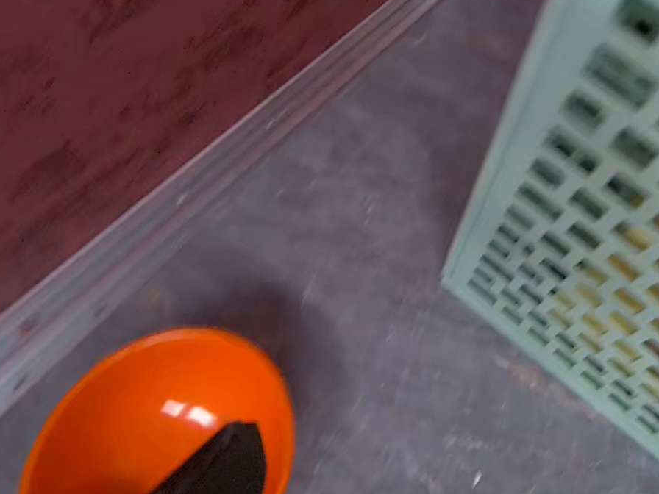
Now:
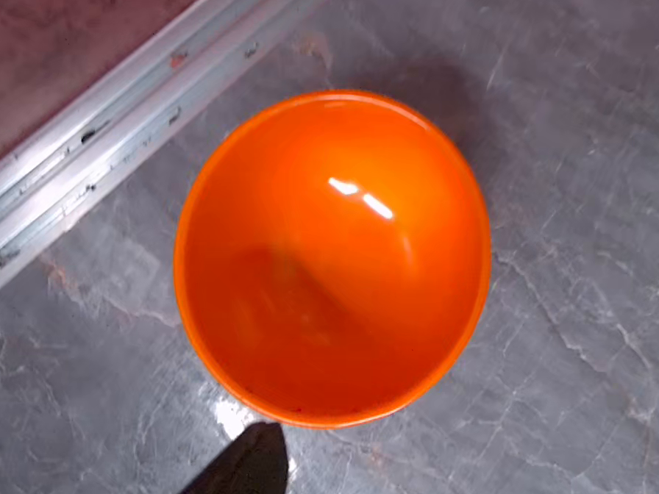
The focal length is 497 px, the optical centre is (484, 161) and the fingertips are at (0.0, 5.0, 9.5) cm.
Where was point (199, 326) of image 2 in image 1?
out of view
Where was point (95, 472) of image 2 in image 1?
out of view
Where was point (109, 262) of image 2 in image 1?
out of view
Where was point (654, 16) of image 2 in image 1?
[424, 230]
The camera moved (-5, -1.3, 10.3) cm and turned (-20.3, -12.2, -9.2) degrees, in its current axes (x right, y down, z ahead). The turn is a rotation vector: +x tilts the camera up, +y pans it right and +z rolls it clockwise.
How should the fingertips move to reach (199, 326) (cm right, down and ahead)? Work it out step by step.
Same point in image 1: out of view, so can't triangulate
Depth ≈ 17.1 cm
Right of the camera ≈ -9.8 cm
Down from the camera ≈ 5.3 cm
From the fingertips = (right, down, depth) − fingertips = (-9.8, 5.3, 17.1) − (0.0, 5.0, 9.5) = (-9.8, 0.3, 7.6) cm
Between the fingers? no
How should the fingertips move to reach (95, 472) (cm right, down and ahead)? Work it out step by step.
Same point in image 1: out of view, so can't triangulate
Depth ≈ 21.5 cm
Right of the camera ≈ -16.9 cm
Down from the camera ≈ 12.6 cm
From the fingertips = (right, down, depth) − fingertips = (-16.9, 12.6, 21.5) − (0.0, 5.0, 9.5) = (-16.9, 7.6, 12.0) cm
Between the fingers? no
